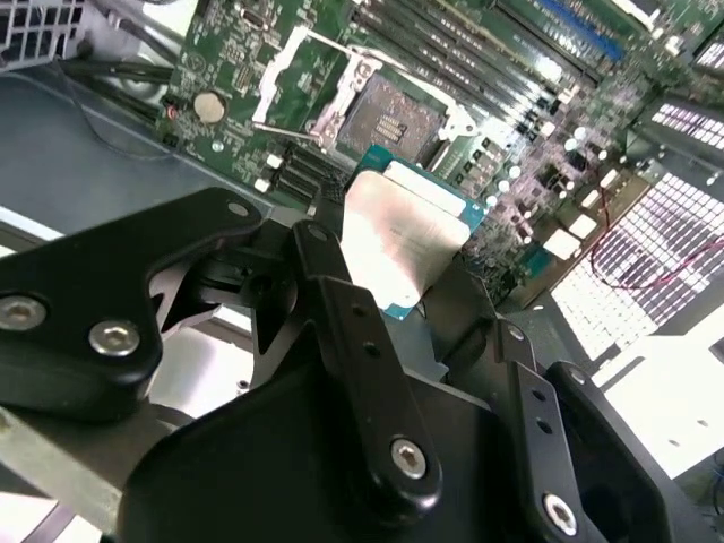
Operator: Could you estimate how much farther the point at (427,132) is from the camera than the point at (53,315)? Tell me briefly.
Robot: The point at (427,132) is 9.9 in farther back.
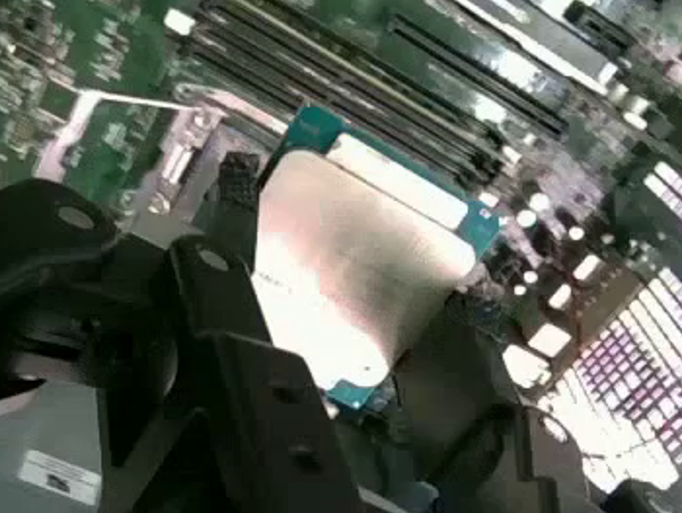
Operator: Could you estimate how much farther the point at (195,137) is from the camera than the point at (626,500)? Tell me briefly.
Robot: The point at (195,137) is 9.0 in farther back.
